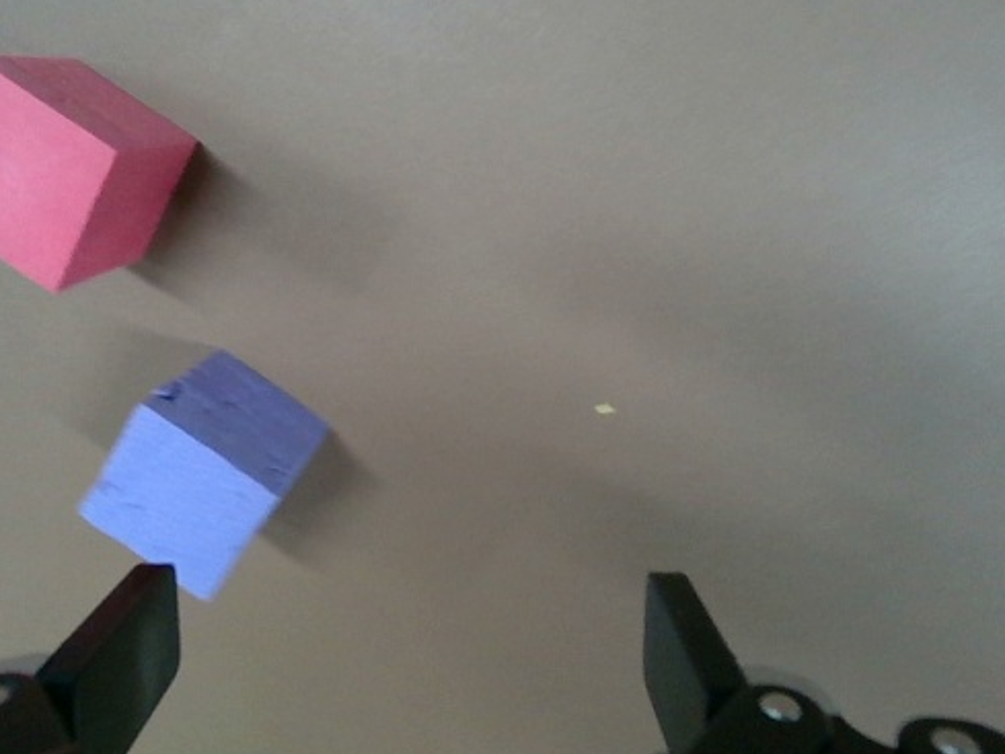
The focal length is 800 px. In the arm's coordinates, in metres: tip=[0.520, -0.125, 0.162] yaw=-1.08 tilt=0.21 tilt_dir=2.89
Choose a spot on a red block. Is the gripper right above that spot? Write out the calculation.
Red block: pixel (56, 171)
Where the gripper would land: (495, 366)
Gap right in the picture ≈ -0.142 m
Gap up in the picture ≈ 0.085 m
Picture right, in the arm's axes = (cos(yaw), sin(yaw)) = (cos(-1.08), sin(-1.08)) = (0.471, -0.882)
Picture up, in the arm's axes = (-sin(yaw), cos(yaw)) = (0.882, 0.471)
Move = gap right × picture right + gap up × picture up = -0.142 × (0.471, -0.882) + 0.085 × (0.882, 0.471) = (0.008, 0.165) m
Goal = tip + move = (0.520, -0.125) + (0.008, 0.165) = (0.528, 0.040) m
Distance to move = √(0.008² + 0.165²) = 0.165 m
Lined up (within 0.02 m)? 0.165 ≥ 0.02, so no
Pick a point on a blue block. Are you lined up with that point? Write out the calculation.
Blue block: pixel (212, 453)
Where the gripper would land: (495, 366)
Gap right in the picture ≈ -0.096 m
Gap up in the picture ≈ -0.017 m
Picture right, in the arm's axes = (cos(yaw), sin(yaw)) = (cos(-1.08), sin(-1.08)) = (0.471, -0.882)
Picture up, in the arm's axes = (-sin(yaw), cos(yaw)) = (0.882, 0.471)
Move = gap right × picture right + gap up × picture up = -0.096 × (0.471, -0.882) + (-0.017) × (0.882, 0.471) = (-0.060, 0.077) m
Goal = tip + move = (0.520, -0.125) + (-0.060, 0.077) = (0.460, -0.048) m
Distance to move = √((-0.060)² + 0.077²) = 0.098 m
Lined up (within 0.02 m)? 0.098 ≥ 0.02, so no
